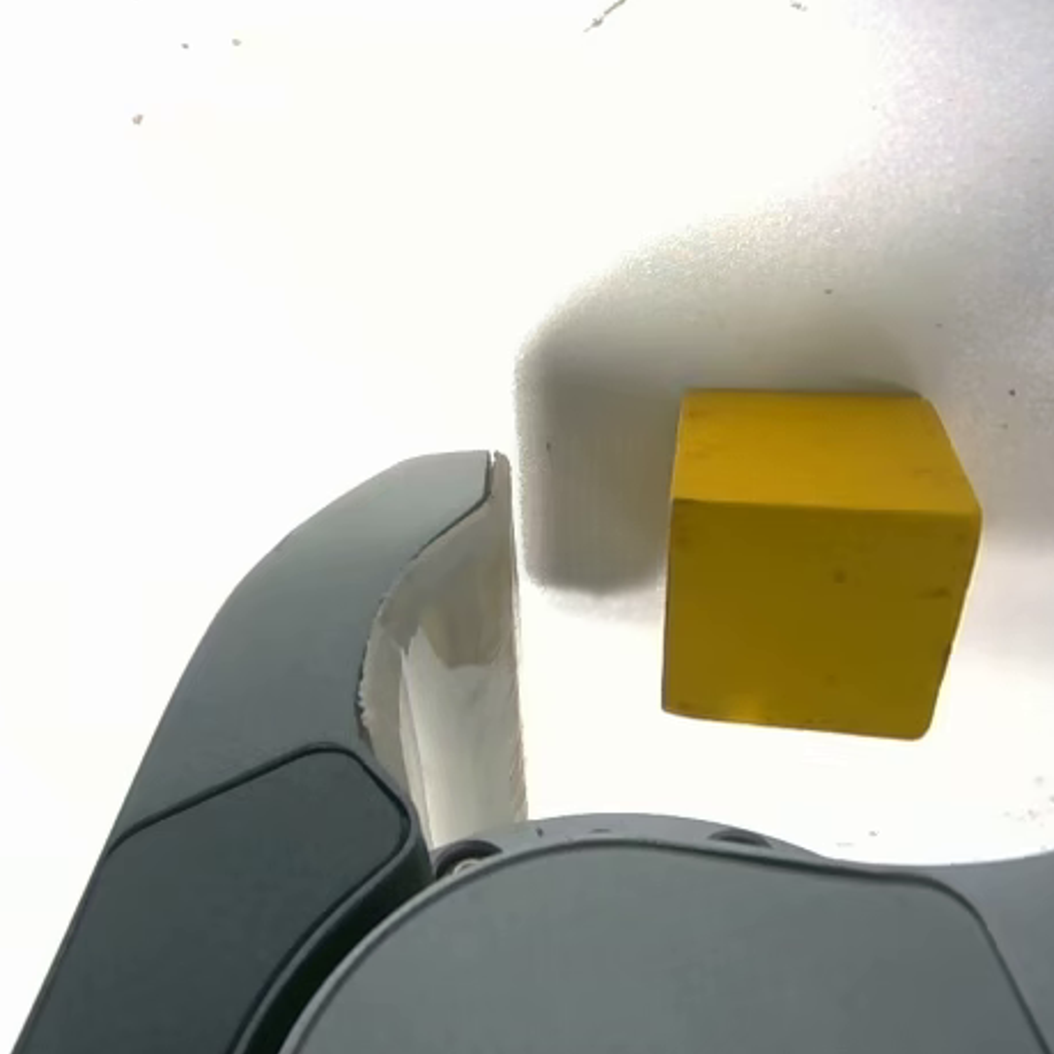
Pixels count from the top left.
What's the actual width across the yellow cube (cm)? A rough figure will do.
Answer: approx. 4 cm
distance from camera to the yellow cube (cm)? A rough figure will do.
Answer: approx. 11 cm
